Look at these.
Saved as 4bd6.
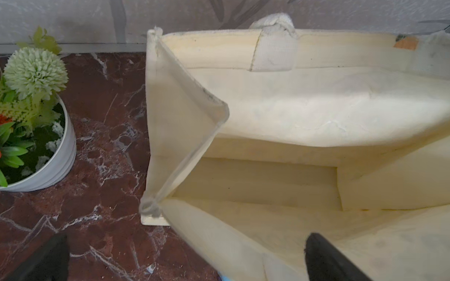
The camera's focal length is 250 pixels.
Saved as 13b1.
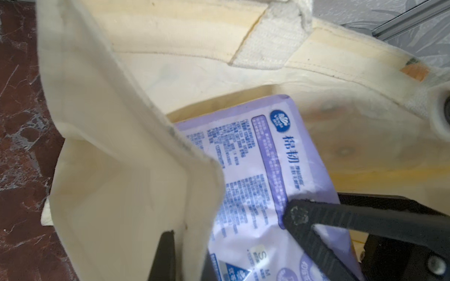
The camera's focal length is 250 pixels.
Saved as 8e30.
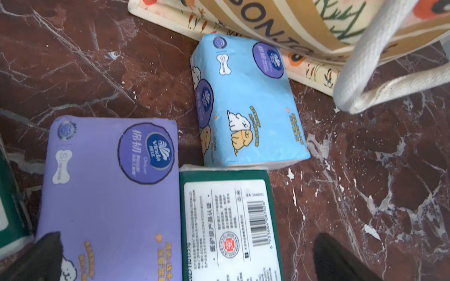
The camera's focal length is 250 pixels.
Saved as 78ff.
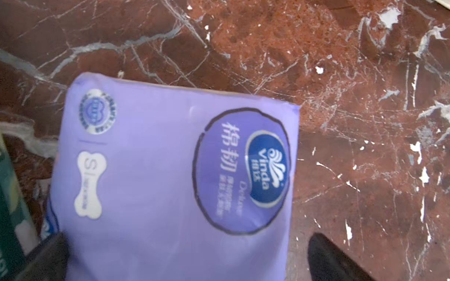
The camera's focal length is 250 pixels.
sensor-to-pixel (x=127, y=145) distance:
8.4 centimetres.
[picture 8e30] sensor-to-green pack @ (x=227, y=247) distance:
20.4 centimetres.
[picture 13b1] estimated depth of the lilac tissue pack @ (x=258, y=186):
15.3 centimetres.
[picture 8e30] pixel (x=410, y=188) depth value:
43.2 centimetres.
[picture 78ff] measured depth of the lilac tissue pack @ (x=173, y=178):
8.9 centimetres.
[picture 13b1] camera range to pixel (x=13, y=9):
27.9 centimetres.
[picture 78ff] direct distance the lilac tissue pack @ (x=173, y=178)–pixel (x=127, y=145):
2.0 centimetres.
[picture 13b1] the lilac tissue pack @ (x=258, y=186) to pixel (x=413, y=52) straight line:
72.7 centimetres.
